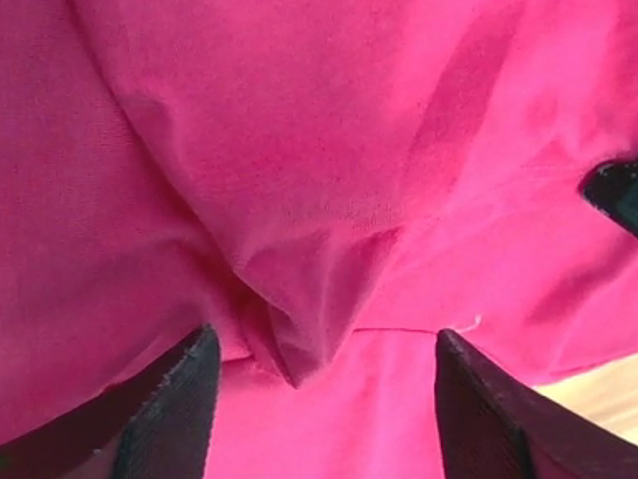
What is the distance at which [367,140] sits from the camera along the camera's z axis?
0.487ft

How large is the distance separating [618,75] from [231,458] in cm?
15.6

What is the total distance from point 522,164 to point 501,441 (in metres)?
0.106

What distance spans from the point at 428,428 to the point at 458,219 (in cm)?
8.0

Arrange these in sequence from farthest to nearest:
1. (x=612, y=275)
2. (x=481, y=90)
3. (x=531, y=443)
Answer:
(x=612, y=275), (x=481, y=90), (x=531, y=443)

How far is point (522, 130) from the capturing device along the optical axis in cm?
16.8

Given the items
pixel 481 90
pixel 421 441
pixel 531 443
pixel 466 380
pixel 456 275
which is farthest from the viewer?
pixel 421 441

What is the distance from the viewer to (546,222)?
0.226m

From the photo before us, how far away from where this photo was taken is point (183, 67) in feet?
0.402

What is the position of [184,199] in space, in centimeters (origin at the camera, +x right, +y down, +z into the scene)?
(-2.7, -0.8, 13.3)

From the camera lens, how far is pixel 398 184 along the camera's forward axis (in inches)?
5.96

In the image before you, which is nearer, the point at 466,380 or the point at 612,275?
the point at 466,380

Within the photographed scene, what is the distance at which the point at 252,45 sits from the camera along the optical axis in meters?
0.129

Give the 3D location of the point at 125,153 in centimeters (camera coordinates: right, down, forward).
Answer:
(-3.8, -1.7, 12.6)

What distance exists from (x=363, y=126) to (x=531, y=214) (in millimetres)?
96

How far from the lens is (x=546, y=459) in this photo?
3.06 inches

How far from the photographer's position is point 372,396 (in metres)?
0.204

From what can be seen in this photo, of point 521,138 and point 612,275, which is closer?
point 521,138

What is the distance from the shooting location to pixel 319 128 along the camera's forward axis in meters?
0.142

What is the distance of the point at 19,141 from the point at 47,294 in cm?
3.0

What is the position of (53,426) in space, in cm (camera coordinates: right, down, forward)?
(-3.7, 2.6, 9.0)

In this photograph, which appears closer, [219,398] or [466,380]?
[466,380]

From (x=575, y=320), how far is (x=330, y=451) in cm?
11.3
